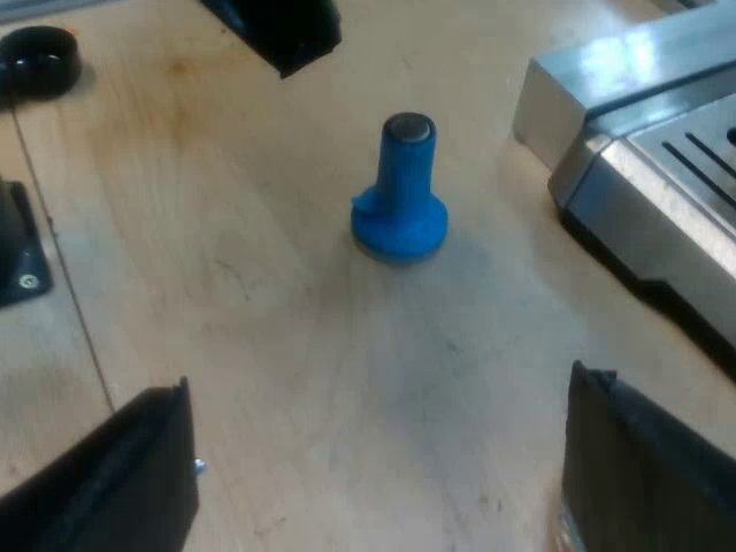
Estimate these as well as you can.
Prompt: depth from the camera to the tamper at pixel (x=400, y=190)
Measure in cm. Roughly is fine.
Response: 33 cm

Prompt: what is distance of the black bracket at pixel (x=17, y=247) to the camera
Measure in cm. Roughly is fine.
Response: 34 cm

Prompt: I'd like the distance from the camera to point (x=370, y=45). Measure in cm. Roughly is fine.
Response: 47 cm

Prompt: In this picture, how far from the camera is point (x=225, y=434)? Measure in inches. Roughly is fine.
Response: 12 in

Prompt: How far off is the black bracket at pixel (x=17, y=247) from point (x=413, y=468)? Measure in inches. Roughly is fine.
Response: 8 in

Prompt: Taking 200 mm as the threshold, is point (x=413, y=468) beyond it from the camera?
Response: yes

